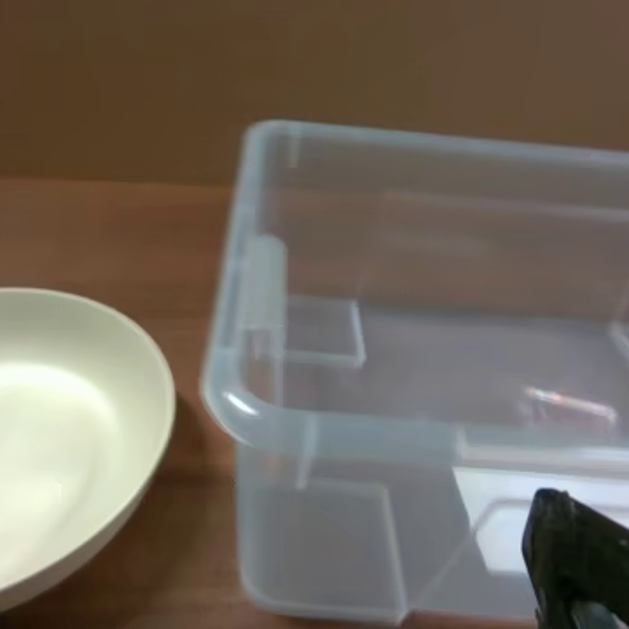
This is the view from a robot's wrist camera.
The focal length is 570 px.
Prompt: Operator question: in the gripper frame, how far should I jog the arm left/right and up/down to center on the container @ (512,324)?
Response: 19.7 cm to the right and 12.5 cm down

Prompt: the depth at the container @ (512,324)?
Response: 43.5 cm

